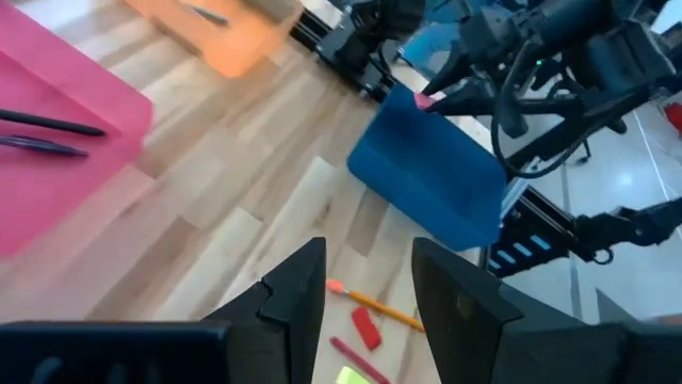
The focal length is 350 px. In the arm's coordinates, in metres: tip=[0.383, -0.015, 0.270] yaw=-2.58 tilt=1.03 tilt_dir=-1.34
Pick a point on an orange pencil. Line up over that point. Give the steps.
Orange pencil: pixel (335, 286)
Going straight down, the gripper lands at: (209, 370)
Error right in the image: about 0.125 m
Error up in the image: about 0.099 m
Image right, in the arm's axes = (cos(yaw), sin(yaw)) = (cos(-2.58), sin(-2.58)) = (-0.846, -0.533)
Image up, in the arm's axes = (-sin(yaw), cos(yaw)) = (0.533, -0.846)
Move = error right * image right + error up * image up = 0.125 * (-0.846, -0.533) + 0.099 * (0.533, -0.846) = (-0.053, -0.150) m
New position = tip + move = (0.383, -0.015) + (-0.053, -0.150) = (0.330, -0.165) m
Length of the move = sqrt((-0.053)^2 + (-0.150)^2) = 0.159 m
Already lined up (within 0.02 m)? 0.159 >= 0.02, so no
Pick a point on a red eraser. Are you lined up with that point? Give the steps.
Red eraser: pixel (363, 323)
Going straight down, the gripper lands at: (209, 370)
Error right in the image: about 0.166 m
Error up in the image: about 0.061 m
Image right, in the arm's axes = (cos(yaw), sin(yaw)) = (cos(-2.58), sin(-2.58)) = (-0.846, -0.533)
Image up, in the arm's axes = (-sin(yaw), cos(yaw)) = (0.533, -0.846)
Move = error right * image right + error up * image up = 0.166 * (-0.846, -0.533) + 0.061 * (0.533, -0.846) = (-0.108, -0.140) m
New position = tip + move = (0.383, -0.015) + (-0.108, -0.140) = (0.275, -0.155) m
Length of the move = sqrt((-0.108)^2 + (-0.140)^2) = 0.177 m
Lined up (within 0.02 m)? 0.177 >= 0.02, so no
